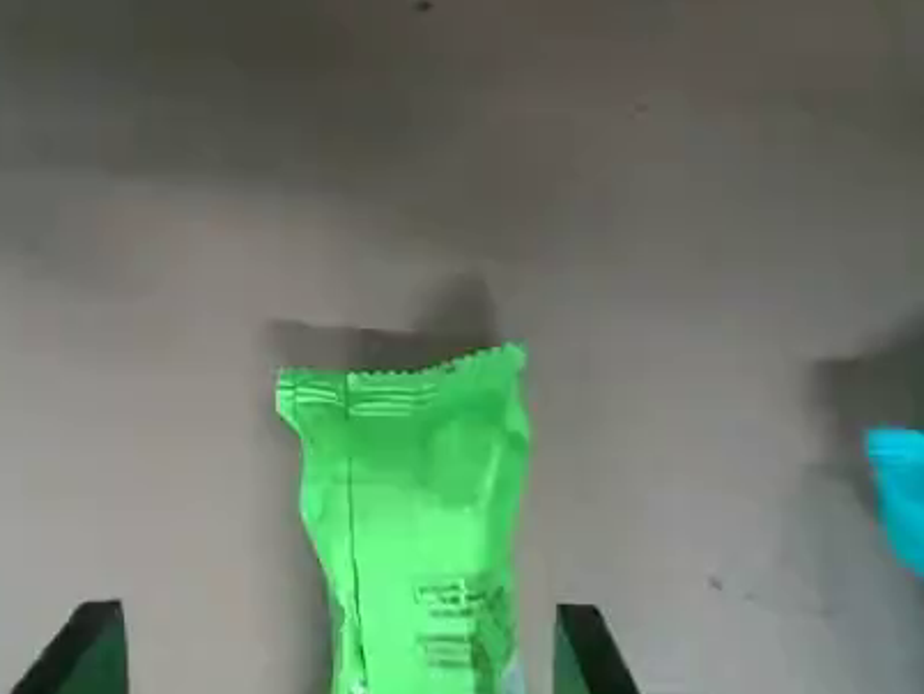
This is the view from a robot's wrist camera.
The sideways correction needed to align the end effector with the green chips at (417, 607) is 0.013 metres right.
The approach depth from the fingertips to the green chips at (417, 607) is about 0.024 metres.
